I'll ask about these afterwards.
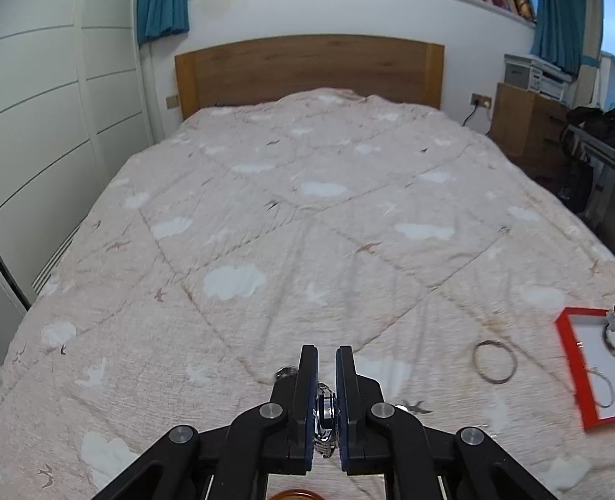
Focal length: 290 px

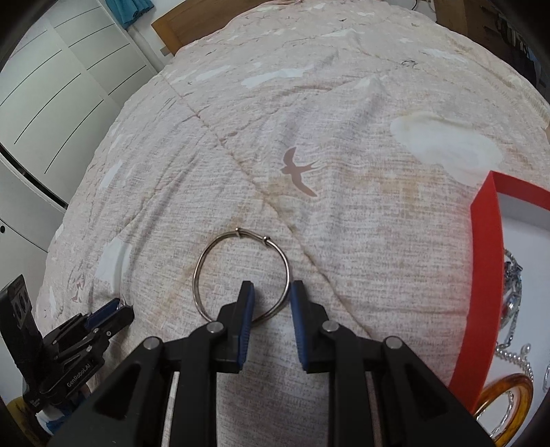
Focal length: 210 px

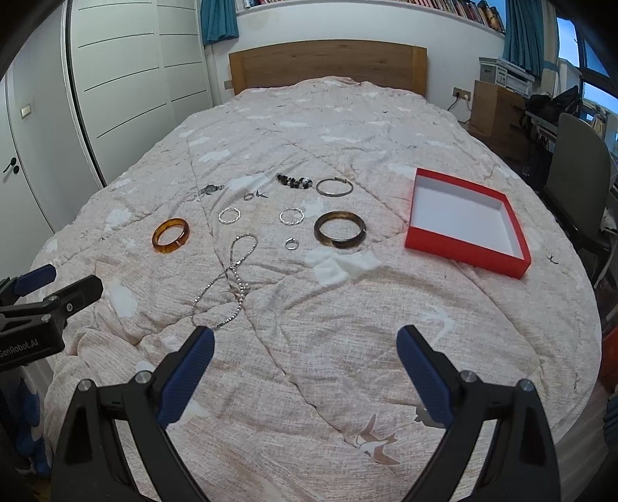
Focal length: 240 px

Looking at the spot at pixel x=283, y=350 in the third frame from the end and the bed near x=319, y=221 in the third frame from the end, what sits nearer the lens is the spot at pixel x=283, y=350 in the third frame from the end.
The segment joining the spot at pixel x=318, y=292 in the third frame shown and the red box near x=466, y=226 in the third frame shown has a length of 29.1cm.
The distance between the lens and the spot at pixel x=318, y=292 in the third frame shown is 27.1cm.
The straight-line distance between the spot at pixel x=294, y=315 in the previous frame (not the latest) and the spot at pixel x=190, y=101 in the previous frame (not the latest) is 42.3cm.
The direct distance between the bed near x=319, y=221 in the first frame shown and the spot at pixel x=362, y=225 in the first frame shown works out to 8.5cm.
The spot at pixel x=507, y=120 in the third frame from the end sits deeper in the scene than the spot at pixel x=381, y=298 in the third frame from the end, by 101.4cm.
